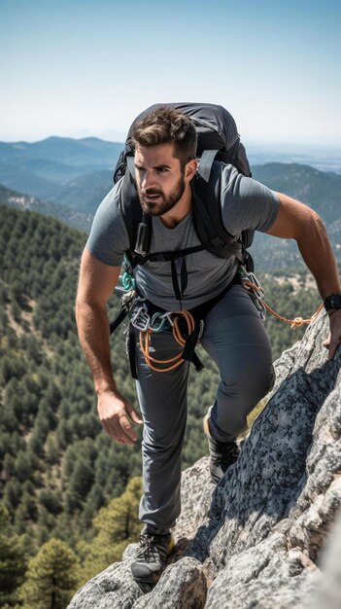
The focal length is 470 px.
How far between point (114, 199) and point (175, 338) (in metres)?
1.85

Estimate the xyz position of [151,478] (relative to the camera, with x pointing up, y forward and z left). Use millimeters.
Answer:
(-2290, 6258, 257)

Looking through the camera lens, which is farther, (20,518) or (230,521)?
(20,518)

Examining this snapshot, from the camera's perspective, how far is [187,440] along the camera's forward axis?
253ft

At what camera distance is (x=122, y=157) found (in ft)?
18.1

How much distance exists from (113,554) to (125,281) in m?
22.5

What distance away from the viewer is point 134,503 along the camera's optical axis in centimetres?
2567

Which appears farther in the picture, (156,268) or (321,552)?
(156,268)

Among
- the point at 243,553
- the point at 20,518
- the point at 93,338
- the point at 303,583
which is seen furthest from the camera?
the point at 20,518

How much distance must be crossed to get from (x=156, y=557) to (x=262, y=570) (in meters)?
2.77

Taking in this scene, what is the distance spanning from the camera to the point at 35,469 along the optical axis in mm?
73812

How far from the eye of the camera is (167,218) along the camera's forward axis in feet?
16.5

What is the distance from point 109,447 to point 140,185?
77.6 meters

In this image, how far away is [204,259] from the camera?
5.30 m

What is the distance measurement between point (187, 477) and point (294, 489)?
447cm

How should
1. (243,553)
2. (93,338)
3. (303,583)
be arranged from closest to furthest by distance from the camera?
(303,583) → (243,553) → (93,338)

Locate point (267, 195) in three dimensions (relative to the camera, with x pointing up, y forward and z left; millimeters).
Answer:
(1089, 4723, -968)

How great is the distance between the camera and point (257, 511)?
5.25 meters

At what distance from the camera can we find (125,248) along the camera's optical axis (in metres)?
5.09

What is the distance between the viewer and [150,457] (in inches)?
247

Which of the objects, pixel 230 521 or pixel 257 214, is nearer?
pixel 257 214

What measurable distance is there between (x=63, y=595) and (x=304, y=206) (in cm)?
2489

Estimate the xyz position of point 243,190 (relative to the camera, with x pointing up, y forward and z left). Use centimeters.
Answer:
(114, 473, -73)
